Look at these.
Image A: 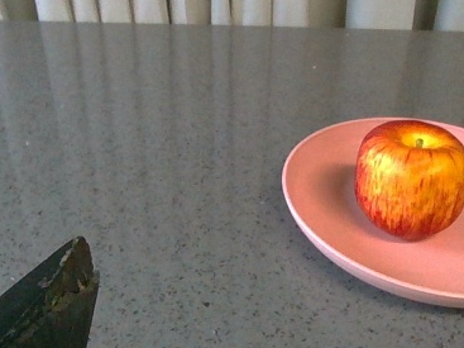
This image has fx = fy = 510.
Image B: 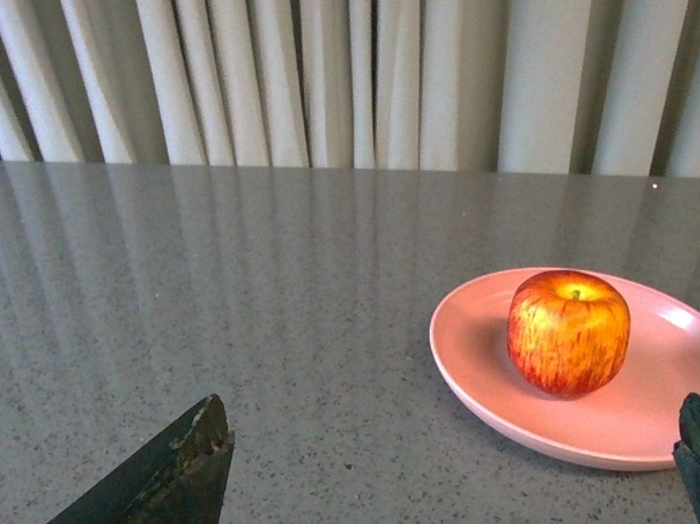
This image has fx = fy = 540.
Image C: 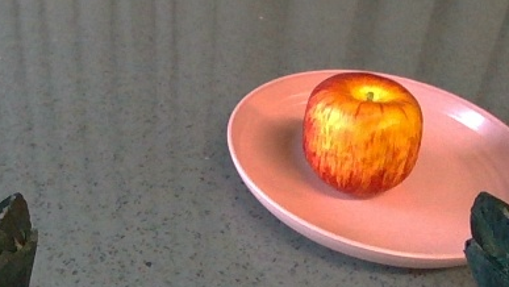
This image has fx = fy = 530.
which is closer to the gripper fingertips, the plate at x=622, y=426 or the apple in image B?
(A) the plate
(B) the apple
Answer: B
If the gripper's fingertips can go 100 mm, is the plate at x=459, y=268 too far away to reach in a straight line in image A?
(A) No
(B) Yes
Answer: B
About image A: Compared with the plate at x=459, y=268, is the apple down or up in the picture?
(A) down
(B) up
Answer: B
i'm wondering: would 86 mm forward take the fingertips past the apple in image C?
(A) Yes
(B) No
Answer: B
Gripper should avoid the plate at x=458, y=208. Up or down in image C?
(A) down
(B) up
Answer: B
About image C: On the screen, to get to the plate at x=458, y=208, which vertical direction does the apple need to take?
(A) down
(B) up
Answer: A
